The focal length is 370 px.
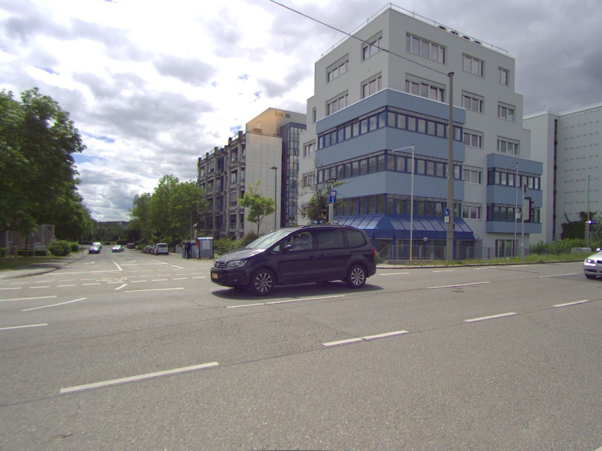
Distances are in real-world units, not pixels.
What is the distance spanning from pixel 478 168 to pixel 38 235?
235ft

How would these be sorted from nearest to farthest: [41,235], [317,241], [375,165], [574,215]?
[317,241] < [375,165] < [574,215] < [41,235]

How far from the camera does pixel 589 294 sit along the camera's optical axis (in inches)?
359

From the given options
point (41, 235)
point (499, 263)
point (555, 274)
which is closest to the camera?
point (555, 274)

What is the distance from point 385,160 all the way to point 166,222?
5884 cm

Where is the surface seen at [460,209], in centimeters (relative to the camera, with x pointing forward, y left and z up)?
(3870, -1652, 155)

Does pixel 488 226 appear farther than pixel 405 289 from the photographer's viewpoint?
Yes

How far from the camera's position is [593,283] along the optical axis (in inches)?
439

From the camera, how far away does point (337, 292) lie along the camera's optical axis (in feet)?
30.0

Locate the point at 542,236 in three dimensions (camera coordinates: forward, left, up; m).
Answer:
(54.29, -35.02, -1.61)

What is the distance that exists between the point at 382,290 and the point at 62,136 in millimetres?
23061

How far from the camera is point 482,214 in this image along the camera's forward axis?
40.0 meters

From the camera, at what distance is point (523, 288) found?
33.3 ft

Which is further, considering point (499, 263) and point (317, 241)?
point (499, 263)

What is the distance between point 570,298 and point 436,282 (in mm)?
3447

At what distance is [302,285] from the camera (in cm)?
1037

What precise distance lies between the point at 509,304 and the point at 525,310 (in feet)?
1.91

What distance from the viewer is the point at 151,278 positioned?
40.7ft

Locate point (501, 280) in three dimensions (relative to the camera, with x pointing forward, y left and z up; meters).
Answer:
(11.83, -6.34, -1.68)

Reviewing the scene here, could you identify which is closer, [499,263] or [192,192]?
[499,263]

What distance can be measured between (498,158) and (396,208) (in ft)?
48.2

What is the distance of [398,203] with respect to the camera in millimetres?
37367

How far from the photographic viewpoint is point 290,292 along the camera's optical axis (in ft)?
29.5
